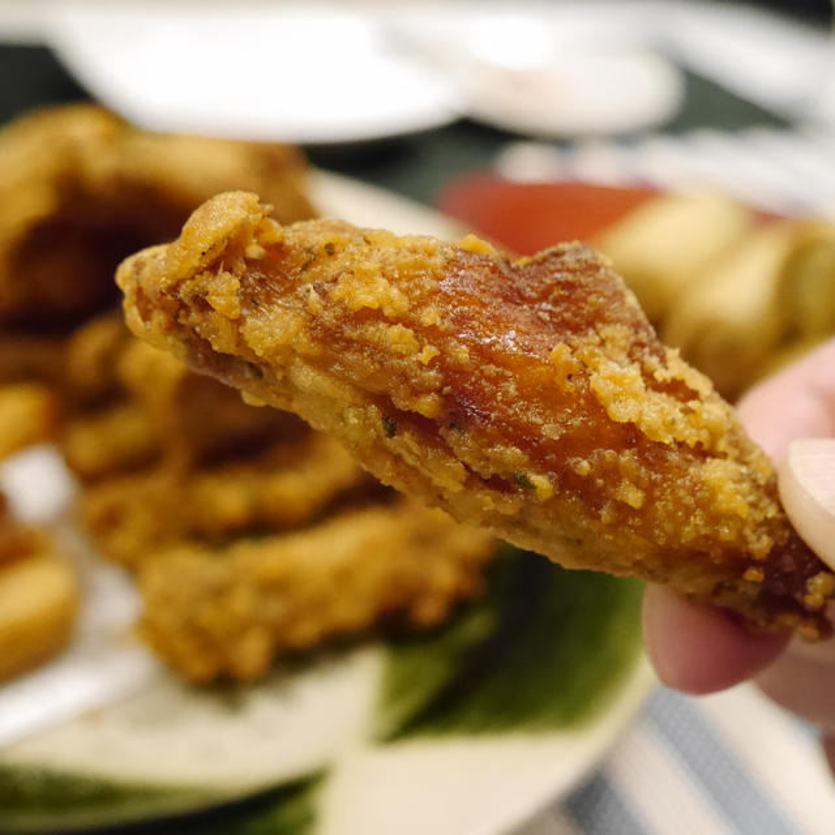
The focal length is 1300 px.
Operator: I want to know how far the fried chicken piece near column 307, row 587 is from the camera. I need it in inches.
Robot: 10.5 inches
